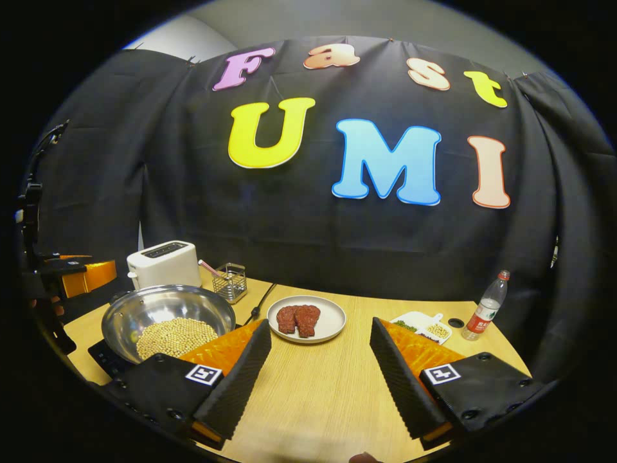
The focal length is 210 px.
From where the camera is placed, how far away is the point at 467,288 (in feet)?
1.909

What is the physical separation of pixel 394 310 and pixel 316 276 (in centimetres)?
30.3

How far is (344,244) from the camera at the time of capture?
2.232ft

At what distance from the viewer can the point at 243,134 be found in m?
0.680

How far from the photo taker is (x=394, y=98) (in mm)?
544

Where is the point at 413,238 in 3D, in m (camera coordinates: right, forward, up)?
(0.346, 0.618, -0.024)

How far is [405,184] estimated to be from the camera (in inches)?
23.34

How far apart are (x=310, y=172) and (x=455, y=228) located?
1.777ft

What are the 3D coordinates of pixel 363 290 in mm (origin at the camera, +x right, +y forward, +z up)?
(195, 692, -242)

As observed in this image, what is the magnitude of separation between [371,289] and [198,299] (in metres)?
0.556

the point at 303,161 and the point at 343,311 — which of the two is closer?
the point at 343,311

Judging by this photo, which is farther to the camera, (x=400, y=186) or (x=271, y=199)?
(x=271, y=199)

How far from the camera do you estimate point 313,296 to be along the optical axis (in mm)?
588

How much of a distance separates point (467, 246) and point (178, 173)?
3.910 ft

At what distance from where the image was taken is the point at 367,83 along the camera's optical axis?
1.828 ft

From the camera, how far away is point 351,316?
0.538m

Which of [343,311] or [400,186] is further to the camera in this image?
[400,186]

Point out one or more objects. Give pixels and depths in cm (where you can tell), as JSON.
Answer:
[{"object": "pot", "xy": [168, 314], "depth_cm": 35.2}, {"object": "black cooktop", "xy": [108, 357]}]
